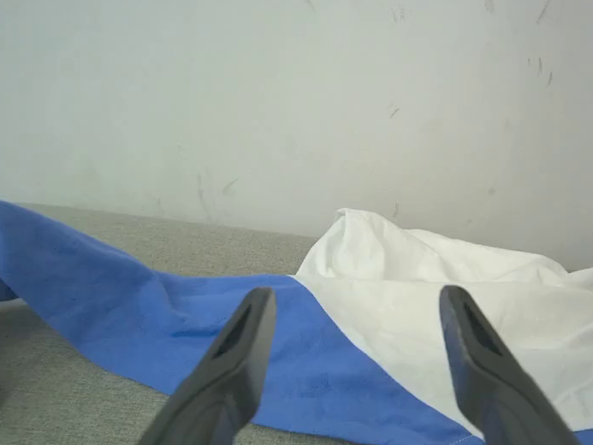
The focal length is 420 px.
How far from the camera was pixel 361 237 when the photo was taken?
369 mm

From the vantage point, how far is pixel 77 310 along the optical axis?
0.258 m

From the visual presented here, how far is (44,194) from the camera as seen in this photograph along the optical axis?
62.1cm

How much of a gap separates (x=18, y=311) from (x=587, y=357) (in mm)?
379

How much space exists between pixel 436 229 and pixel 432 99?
18.0 cm

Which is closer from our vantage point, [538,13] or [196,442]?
[196,442]

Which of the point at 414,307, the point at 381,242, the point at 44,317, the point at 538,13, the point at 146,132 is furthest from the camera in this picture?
the point at 146,132

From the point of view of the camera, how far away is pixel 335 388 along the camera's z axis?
0.770 ft

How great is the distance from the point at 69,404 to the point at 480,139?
0.494m

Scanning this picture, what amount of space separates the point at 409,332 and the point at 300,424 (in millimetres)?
97

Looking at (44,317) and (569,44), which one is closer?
(44,317)

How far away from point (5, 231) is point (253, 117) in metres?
0.346

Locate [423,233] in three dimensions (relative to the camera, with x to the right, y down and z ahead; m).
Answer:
(0.138, 0.012, 0.450)

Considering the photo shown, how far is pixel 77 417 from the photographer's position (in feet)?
0.739

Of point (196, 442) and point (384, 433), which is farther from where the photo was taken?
point (384, 433)

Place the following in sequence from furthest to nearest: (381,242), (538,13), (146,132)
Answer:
1. (146,132)
2. (538,13)
3. (381,242)

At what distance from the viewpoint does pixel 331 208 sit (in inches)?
23.05

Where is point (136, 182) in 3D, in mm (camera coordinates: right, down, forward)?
(-206, -51, 600)

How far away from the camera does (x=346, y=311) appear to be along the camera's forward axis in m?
0.280

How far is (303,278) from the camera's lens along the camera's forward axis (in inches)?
11.63

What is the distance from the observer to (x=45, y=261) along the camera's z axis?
0.250 metres

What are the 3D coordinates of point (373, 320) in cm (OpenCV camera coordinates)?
(5.1, 6.6, 27.8)

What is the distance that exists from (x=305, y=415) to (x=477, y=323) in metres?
0.160
